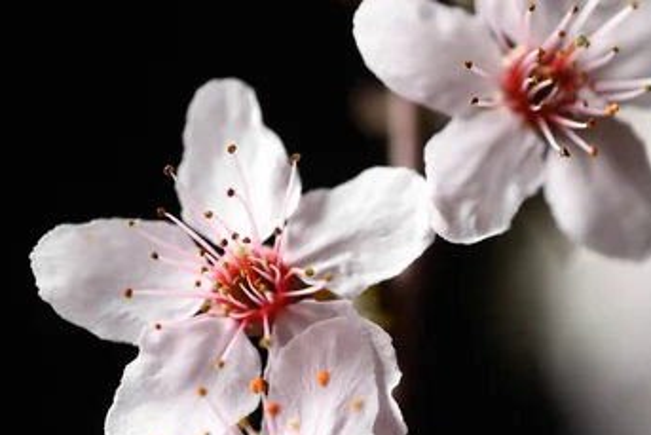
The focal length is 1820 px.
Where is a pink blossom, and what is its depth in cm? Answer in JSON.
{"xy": [236, 240], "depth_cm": 10.2}
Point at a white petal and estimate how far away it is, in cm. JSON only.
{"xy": [181, 409], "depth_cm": 9.7}
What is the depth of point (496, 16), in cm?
10.6
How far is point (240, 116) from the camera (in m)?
0.103
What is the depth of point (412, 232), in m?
0.098
